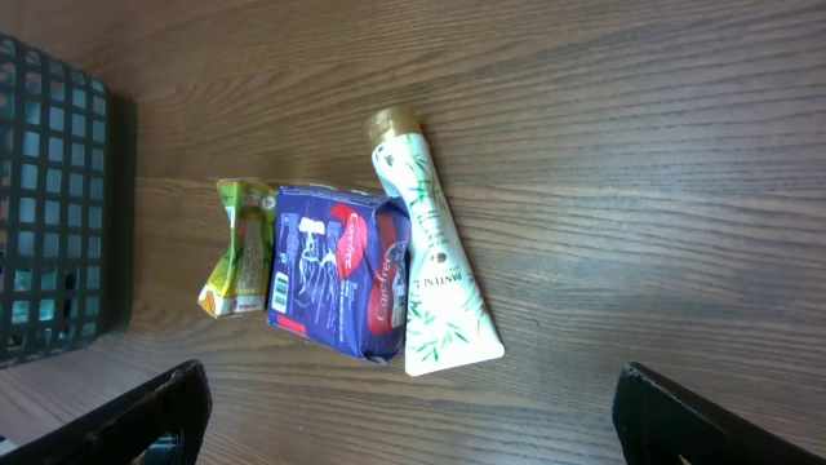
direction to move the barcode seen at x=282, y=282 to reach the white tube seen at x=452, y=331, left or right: right
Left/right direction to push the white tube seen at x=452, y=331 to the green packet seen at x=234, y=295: left.
